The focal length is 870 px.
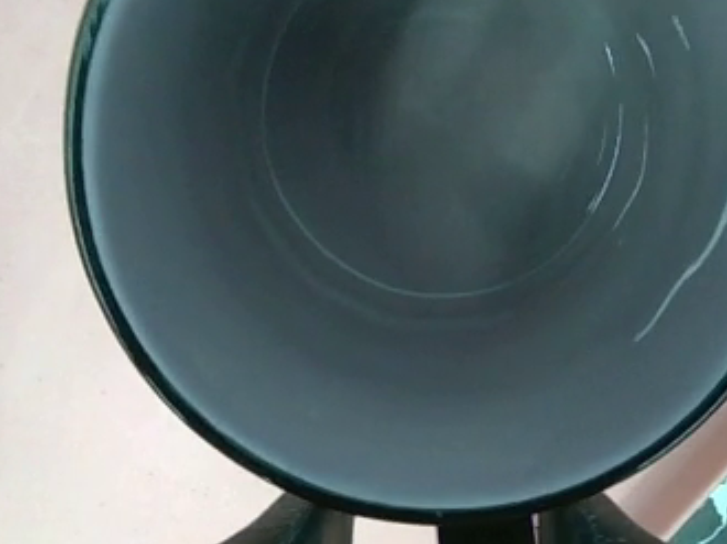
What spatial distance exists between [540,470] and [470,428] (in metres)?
0.012

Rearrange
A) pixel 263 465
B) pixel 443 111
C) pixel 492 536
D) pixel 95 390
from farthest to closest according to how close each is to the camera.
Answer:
1. pixel 95 390
2. pixel 443 111
3. pixel 492 536
4. pixel 263 465

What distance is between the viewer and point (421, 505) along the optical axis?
0.313 ft

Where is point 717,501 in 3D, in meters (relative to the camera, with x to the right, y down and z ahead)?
(0.089, 0.057, 0.205)

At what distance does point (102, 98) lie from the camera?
0.317 feet

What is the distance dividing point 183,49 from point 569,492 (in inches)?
2.71

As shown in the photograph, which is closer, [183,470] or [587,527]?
[587,527]

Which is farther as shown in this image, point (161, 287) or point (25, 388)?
point (25, 388)

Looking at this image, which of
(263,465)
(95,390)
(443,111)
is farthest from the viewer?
(95,390)

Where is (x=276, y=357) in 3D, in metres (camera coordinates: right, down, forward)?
(-0.011, 0.011, 0.111)

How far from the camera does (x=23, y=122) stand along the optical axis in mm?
189

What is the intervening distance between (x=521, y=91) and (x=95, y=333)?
0.110 meters

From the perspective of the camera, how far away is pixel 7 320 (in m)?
0.201

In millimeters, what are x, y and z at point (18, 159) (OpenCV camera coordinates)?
(-71, -23, 191)

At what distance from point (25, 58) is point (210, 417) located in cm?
11.8

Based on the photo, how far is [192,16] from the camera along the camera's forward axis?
0.107 m

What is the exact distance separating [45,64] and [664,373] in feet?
0.468

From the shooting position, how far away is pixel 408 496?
0.315ft

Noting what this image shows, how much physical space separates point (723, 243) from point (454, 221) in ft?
0.213

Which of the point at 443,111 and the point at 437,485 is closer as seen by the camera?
the point at 437,485

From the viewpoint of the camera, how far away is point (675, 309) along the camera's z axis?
0.102m

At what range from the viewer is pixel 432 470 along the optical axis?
10.0cm

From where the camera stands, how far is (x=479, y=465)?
0.099 meters
